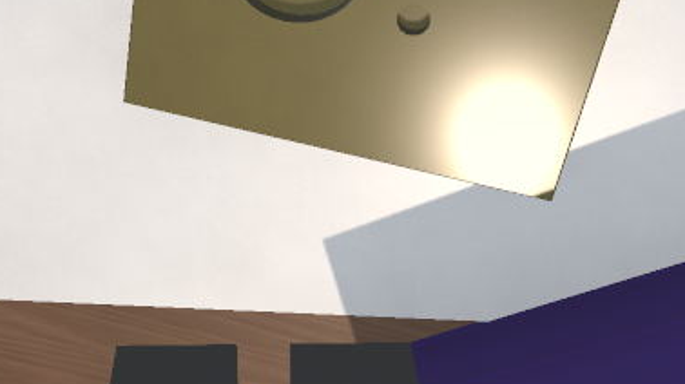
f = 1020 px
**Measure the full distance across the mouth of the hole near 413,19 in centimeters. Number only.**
0.7

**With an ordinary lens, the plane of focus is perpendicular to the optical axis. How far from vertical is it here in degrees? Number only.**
60

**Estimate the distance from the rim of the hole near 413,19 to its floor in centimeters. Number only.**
0.4

